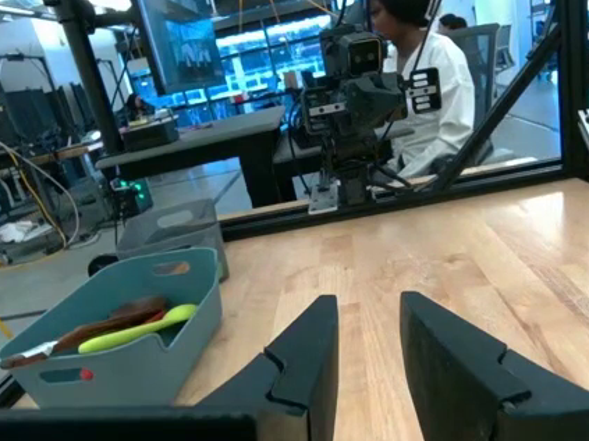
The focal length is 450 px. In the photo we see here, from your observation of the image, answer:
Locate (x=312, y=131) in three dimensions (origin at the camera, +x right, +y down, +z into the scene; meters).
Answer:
(0.023, -0.111, 0.565)

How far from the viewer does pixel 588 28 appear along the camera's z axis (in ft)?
2.057

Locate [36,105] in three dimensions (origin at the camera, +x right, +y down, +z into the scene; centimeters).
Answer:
(-266.3, -119.6, 483.8)

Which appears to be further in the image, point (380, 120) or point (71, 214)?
point (71, 214)

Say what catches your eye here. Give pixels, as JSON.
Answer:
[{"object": "person", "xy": [458, 103]}, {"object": "teal tub", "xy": [124, 344]}]

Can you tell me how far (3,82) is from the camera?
4.846 m

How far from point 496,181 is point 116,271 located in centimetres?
57.8

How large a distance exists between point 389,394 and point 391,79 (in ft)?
1.220

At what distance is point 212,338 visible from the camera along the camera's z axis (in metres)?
0.483

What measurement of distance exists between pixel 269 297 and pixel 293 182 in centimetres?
60.1

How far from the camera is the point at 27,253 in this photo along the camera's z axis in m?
4.429

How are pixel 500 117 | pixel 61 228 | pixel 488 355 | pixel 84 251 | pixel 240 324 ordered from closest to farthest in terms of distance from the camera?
pixel 488 355 → pixel 240 324 → pixel 500 117 → pixel 84 251 → pixel 61 228

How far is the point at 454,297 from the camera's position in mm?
451

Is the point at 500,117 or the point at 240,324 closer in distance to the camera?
the point at 240,324

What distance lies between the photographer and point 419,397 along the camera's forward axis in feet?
0.287

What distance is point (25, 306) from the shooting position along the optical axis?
314.9cm

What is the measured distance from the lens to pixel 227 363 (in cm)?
43.6

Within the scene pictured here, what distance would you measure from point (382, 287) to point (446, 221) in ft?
0.641
